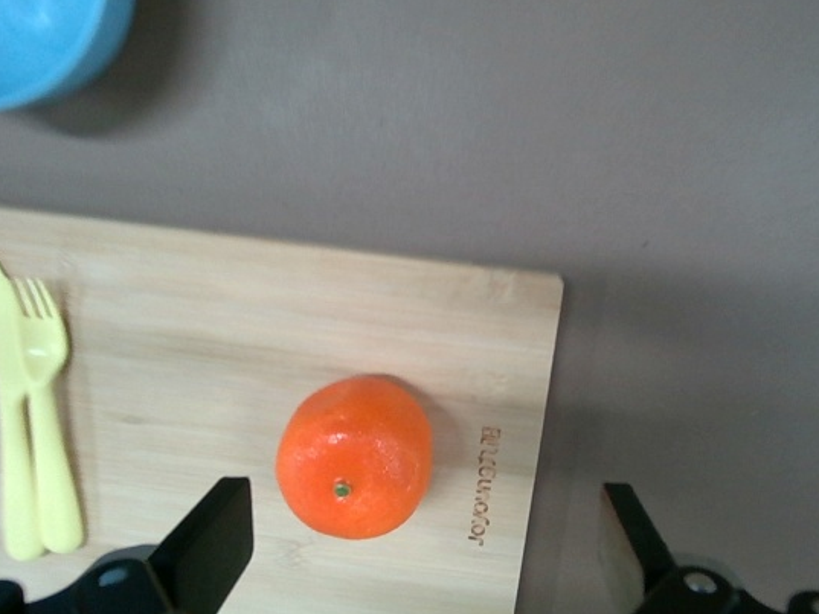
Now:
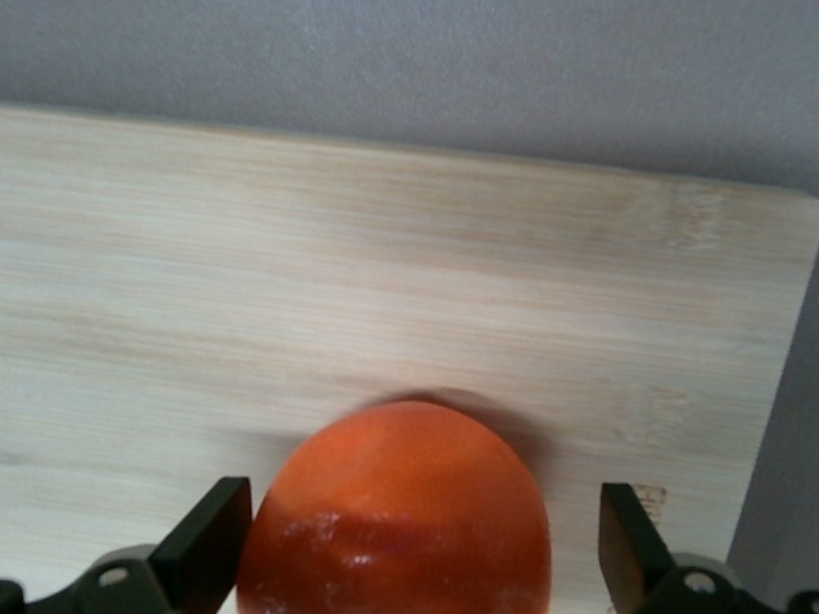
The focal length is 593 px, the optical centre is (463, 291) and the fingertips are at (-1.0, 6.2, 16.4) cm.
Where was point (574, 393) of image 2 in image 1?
[449, 376]
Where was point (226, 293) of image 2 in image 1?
[270, 323]
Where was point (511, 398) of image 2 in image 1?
[417, 378]
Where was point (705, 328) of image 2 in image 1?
[511, 340]
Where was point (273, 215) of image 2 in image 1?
[296, 283]
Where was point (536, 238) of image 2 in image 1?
[427, 296]
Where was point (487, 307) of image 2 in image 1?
[404, 330]
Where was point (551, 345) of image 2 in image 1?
[436, 350]
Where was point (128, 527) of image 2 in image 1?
[199, 462]
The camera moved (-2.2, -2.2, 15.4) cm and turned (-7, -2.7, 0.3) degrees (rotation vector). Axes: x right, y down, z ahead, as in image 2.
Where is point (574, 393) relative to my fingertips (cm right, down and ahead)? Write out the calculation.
In image 1: (449, 376)
Lens distortion: small
Corrected for the turn = (449, 376) rotated by (7, 2.7, -0.3) degrees = (477, 303)
Shift in x = 477 - 574 = -97 px
Pixels from centre = 477 - 463 = 14 px
Depth = (focal length * move right - pixels from centre * move ahead) / shift = (593 * (-2.2) - 14 * 15.4) / (-97) = (-1304.6 - 215.6) / (-97) = -1520.2 / (-97) = 15.7 cm
Right of the camera = (x - centre x) * depth / focal length = (574 - 463) * 15.7 / 593 = 2.9 cm
Down from the camera = (y - centre y) * depth / focal length = (393 - 291) * 15.7 / 593 = 2.7 cm
Offset = (right, down, depth) - fingertips = (2.9, 2.7, 15.7) - (-1.0, 6.2, 16.4) = (3.9, -3.5, -0.7) cm
If I closed now, would that point be between the fingertips? no
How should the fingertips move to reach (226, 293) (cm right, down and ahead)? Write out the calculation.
In image 1: (270, 323)
Lens distortion: small
Corrected for the turn = (270, 323) rotated by (7, 2.7, -0.3) degrees = (300, 251)
Shift in x = 300 - 226 = 74 px
Pixels from centre = 300 - 463 = -163 px
Depth = (focal length * move right - pixels from centre * move ahead) / shift = (593 * (-2.2) - (-163) * 15.4) / 74 = (-1304.6 - (-2510.2)) / 74 = 1205.6 / 74 = 16.3 cm
Right of the camera = (x - centre x) * depth / focal length = (226 - 463) * 16.3 / 593 = -6.5 cm
Down from the camera = (y - centre y) * depth / focal length = (293 - 291) * 16.3 / 593 = 0.1 cm
Offset = (right, down, depth) - fingertips = (-6.5, 0.1, 16.3) - (-1.0, 6.2, 16.4) = (-5.5, -6.1, -0.1) cm
If I closed now, would that point be between the fingertips? no
